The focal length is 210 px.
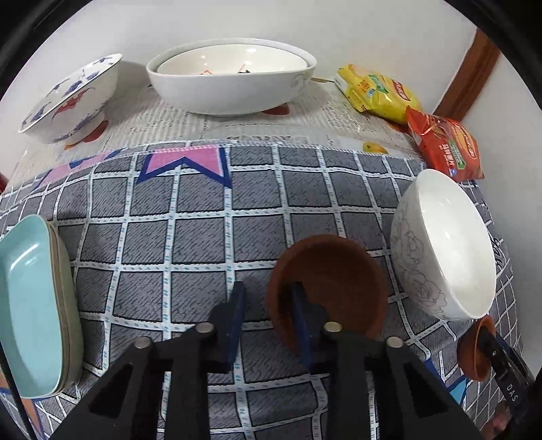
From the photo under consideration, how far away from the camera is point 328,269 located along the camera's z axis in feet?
0.42

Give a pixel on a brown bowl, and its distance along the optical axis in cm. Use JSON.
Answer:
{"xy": [338, 281], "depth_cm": 12.6}

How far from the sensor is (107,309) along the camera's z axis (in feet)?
0.34

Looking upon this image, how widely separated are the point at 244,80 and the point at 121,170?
4.99 inches

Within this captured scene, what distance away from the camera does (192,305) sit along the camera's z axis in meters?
0.12

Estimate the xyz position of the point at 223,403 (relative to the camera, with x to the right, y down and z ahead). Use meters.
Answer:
(-0.024, 0.091, 0.083)

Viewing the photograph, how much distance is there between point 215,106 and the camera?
0.16 metres

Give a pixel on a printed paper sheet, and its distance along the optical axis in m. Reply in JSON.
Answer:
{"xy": [236, 125], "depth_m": 0.187}

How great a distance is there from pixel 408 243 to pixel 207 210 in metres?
0.14

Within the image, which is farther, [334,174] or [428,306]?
[334,174]

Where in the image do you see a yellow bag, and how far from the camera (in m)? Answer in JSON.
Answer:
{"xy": [376, 91], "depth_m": 0.208}

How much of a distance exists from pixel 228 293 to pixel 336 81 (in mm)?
359

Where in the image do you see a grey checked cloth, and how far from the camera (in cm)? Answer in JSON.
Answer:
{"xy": [169, 237], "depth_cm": 13.5}

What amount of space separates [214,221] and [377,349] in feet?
0.41

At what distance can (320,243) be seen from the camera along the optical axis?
11.7 cm

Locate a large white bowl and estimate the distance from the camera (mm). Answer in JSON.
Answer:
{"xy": [230, 88], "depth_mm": 140}

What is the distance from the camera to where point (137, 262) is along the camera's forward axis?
0.410ft

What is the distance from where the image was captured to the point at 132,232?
13.3 cm

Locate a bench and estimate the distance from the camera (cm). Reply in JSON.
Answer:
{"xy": [389, 135], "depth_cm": 23.7}

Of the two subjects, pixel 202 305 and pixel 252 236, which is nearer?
pixel 202 305

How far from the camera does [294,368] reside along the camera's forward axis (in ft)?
0.35

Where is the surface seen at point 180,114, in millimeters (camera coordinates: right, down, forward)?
(-104, -144, 201)

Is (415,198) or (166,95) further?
(166,95)
